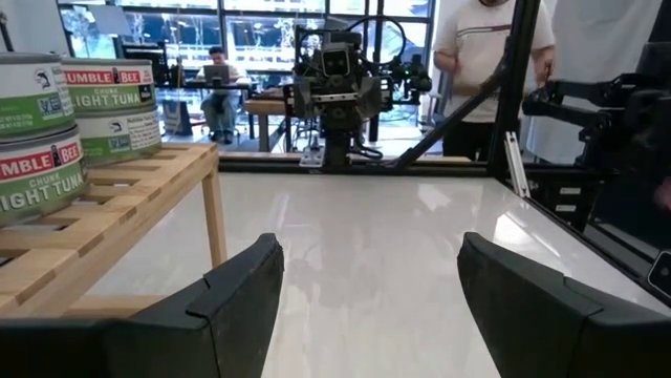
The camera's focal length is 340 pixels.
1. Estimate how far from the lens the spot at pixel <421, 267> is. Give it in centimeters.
It's roughly 42.1 cm from the lens.
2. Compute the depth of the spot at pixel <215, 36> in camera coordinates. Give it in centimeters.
The camera is 330.7 cm from the spot at pixel <215, 36>.
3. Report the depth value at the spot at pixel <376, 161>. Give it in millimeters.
The spot at pixel <376, 161> sits about 738 mm away.
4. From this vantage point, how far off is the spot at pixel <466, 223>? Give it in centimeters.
Close to 53.1 cm.
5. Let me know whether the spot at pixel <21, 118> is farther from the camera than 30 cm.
No
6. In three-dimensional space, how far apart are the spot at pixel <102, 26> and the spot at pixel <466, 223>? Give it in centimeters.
roughly 410.1 cm
